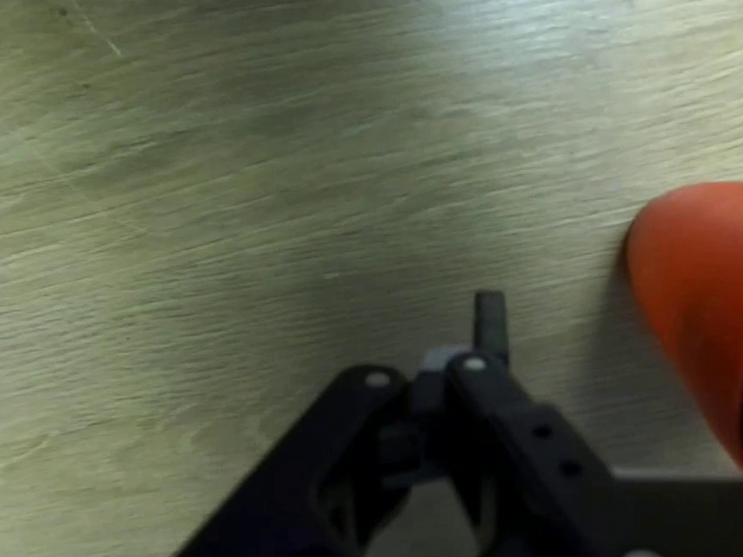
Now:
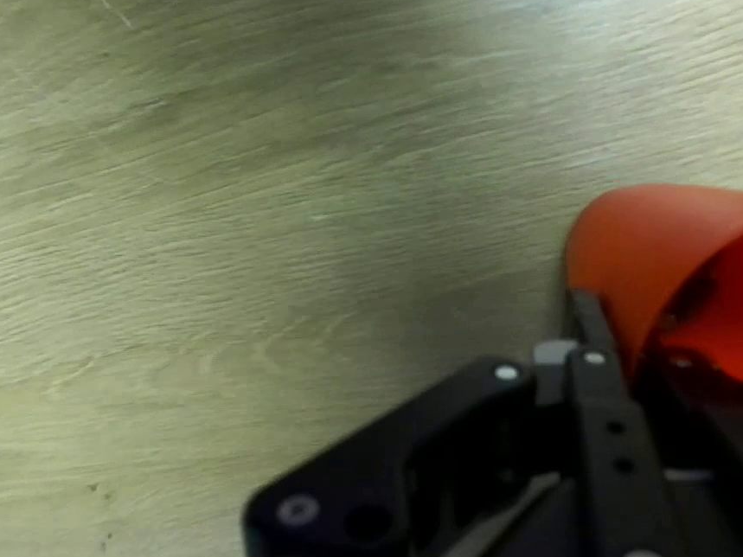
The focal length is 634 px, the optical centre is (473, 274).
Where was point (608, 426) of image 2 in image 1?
on the gripper
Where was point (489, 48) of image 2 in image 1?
[528, 98]
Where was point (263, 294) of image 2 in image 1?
[259, 361]
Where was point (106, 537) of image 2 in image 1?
out of view
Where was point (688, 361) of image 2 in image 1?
on the gripper
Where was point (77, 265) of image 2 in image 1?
[34, 327]
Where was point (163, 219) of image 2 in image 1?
[145, 275]
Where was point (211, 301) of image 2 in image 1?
[197, 369]
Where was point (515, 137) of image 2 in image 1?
[551, 192]
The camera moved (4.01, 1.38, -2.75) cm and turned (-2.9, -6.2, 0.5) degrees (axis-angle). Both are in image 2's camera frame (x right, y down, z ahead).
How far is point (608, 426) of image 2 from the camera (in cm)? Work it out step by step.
In image 1: it moves with the camera, so can't triangulate
Estimated depth ≈ 9.8 cm
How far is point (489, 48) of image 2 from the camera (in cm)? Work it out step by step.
In image 1: (528, 98)
Lens distortion: small
Without the rotation = (528, 98) rotated by (2.9, 6.2, -0.5) degrees = (598, 59)
Parallax in x = 598 − 489 = 109 px
Pixels from centre = 598 − 473 = 125 px
Depth = (focal length × move right − pixels from centre × move ahead) / parallax = (634 × 4.01 − 125 × (-2.75)) / 109 = (2542.34 − (-343.75)) / 109 = 2886.09 / 109 = 26.5 cm
